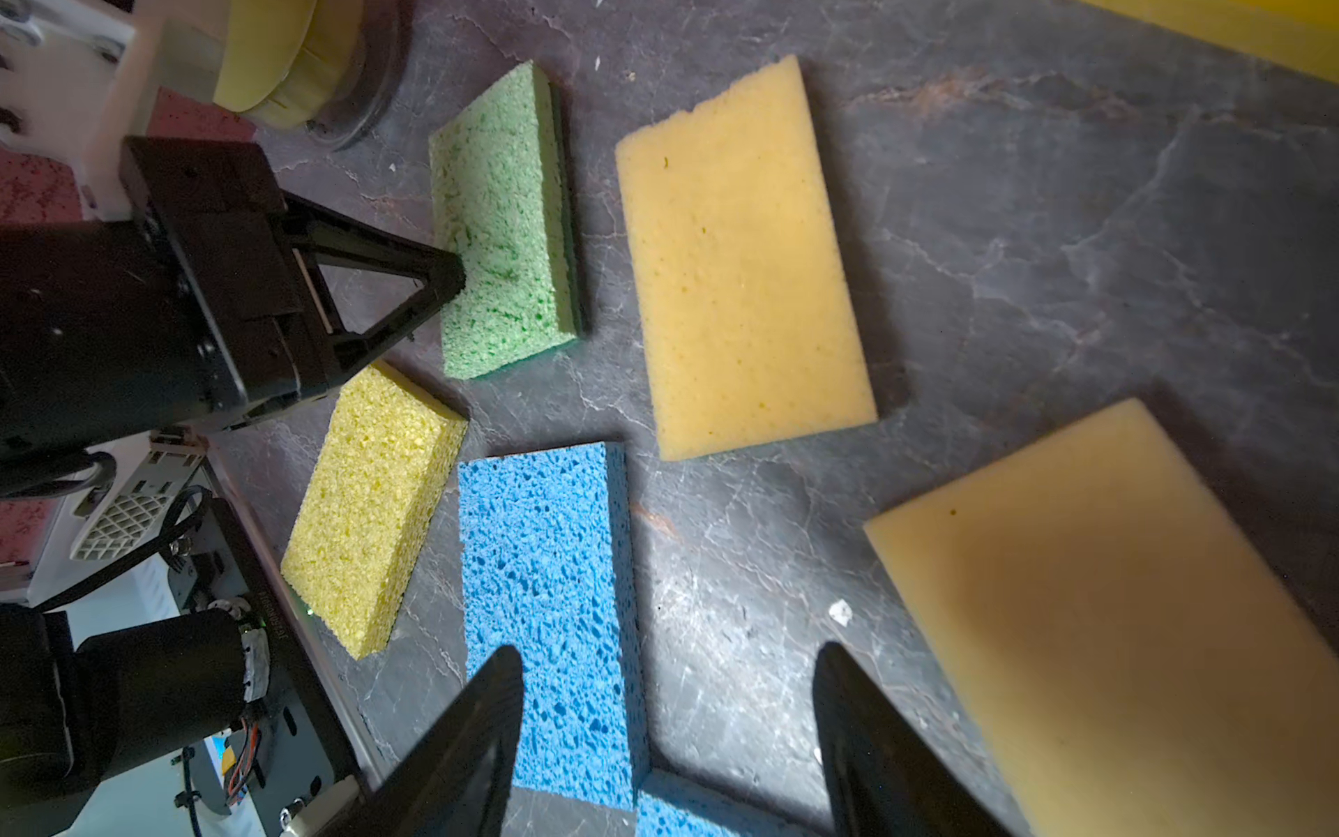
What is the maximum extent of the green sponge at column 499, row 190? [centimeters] 11.8
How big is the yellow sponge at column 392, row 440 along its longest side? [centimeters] 12.2
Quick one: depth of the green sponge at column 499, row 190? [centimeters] 20.4
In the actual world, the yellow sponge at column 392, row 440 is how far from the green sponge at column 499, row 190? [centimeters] 12.1
